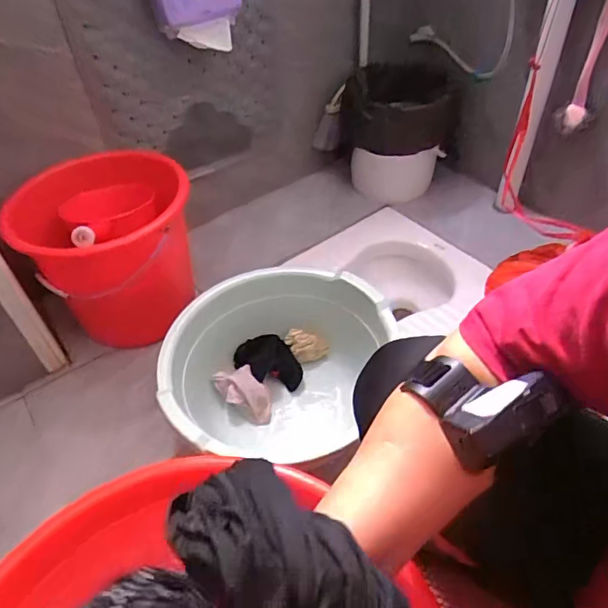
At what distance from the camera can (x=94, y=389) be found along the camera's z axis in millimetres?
922

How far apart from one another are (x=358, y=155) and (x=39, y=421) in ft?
2.927

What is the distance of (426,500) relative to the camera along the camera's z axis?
0.288 m

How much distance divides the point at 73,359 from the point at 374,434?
794 millimetres

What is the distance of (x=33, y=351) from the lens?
89.2cm

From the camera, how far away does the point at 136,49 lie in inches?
36.10

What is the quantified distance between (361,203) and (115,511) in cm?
91.5

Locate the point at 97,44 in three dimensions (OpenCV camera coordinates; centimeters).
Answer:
(-38.0, -47.6, 89.4)

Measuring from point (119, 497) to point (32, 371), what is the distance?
0.425 meters

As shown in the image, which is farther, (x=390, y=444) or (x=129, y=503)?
(x=129, y=503)

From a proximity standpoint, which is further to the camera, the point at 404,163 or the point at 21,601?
the point at 404,163

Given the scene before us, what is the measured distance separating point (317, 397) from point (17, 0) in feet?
2.727

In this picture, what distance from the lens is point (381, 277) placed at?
1.194 meters

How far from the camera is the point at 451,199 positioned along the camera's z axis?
125.8 cm

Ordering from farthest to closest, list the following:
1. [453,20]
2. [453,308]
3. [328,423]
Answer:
[453,20] → [453,308] → [328,423]

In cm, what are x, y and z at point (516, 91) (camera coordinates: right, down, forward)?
(52.1, -52.2, 119.5)

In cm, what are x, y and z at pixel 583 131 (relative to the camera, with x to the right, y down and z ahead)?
(57.4, -35.6, 100.4)

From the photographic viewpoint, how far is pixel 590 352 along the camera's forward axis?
261mm

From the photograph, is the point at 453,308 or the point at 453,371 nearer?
the point at 453,371

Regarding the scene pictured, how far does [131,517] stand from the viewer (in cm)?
61.3

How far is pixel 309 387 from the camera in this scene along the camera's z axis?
2.914 ft

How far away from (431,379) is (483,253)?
3.010 ft

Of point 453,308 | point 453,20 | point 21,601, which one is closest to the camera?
point 21,601
